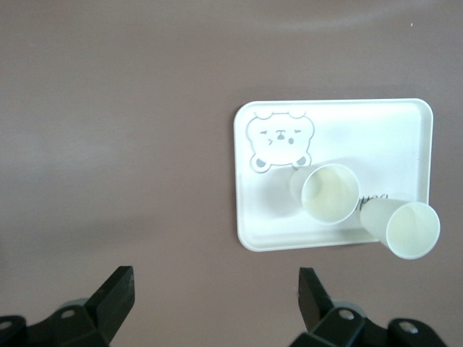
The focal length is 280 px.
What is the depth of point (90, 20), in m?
0.372
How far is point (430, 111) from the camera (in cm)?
42.9
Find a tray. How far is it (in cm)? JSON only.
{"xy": [380, 137], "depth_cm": 43.1}
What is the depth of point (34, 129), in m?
0.381
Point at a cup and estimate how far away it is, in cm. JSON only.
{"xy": [406, 227], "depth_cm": 40.6}
